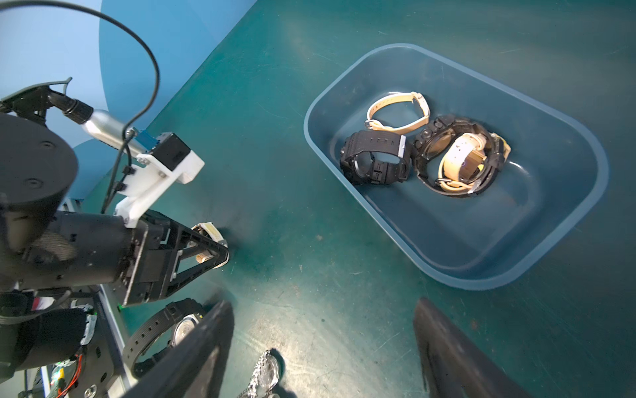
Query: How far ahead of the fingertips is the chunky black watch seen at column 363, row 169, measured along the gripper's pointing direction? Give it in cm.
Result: 18.8 cm
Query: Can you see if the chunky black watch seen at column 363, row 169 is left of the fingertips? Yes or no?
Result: no
